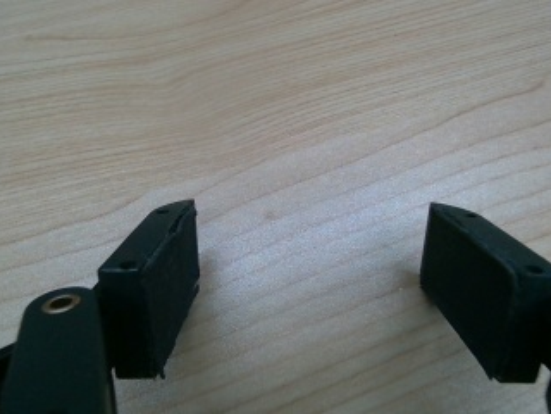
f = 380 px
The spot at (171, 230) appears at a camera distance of 0.076 metres.
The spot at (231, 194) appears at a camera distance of 0.121 metres.
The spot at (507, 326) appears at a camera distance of 0.066 metres.
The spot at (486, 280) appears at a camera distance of 0.071 metres.
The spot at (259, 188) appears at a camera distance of 0.122 metres.
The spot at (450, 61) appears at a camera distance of 0.153 metres.
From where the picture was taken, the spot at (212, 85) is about 0.146 metres away.
